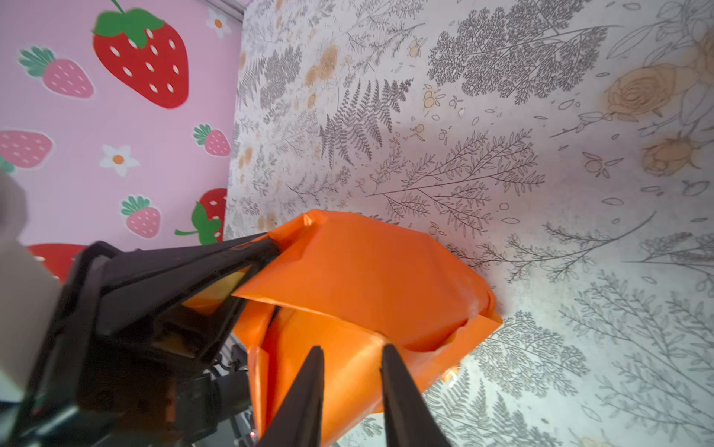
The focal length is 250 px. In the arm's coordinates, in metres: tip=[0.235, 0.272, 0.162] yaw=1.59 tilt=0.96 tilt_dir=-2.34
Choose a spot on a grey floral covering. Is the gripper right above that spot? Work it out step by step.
Grey floral covering: at (509, 126)
Where the gripper would land: (377, 352)
Gap right in the picture: about 0.027 m
Gap up in the picture: about 0.136 m
Picture right, in the arm's axes = (cos(yaw), sin(yaw)) = (cos(1.59), sin(1.59)) = (-0.019, 1.000)
Picture up, in the arm's axes = (-sin(yaw), cos(yaw)) = (-1.000, -0.019)
Move = gap right * picture right + gap up * picture up = 0.027 * (-0.019, 1.000) + 0.136 * (-1.000, -0.019) = (-0.137, 0.024) m
Goal = tip + move = (0.235, 0.272) + (-0.137, 0.024) = (0.098, 0.296) m
Distance to move = sqrt((-0.137)^2 + 0.024^2) = 0.139 m
Lined up (within 0.02 m)? 0.139 >= 0.02, so no
